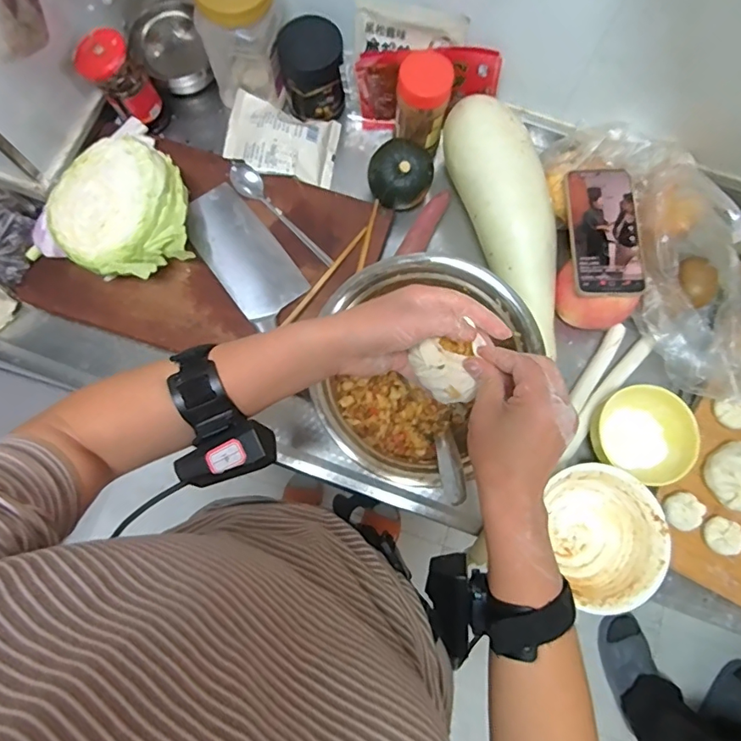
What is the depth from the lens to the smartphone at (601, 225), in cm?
58.0
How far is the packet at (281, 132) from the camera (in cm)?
67.1
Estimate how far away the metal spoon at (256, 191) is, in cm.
63.4
